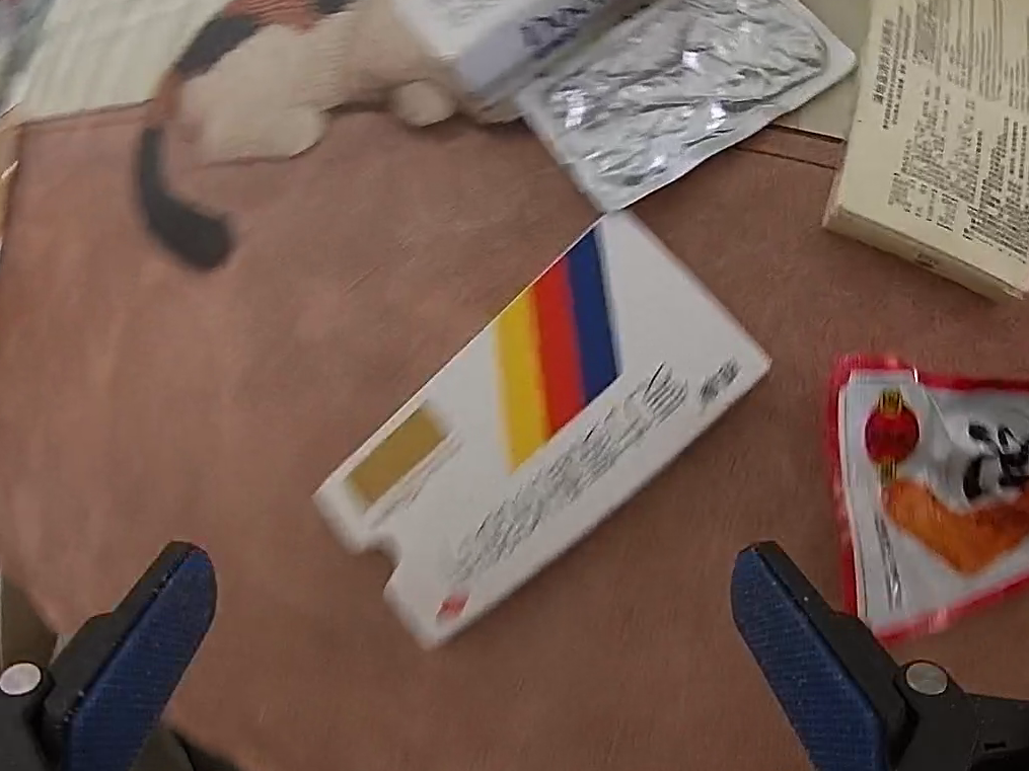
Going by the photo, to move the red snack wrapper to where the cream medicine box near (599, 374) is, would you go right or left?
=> left
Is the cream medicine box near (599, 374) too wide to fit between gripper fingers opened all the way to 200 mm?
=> no
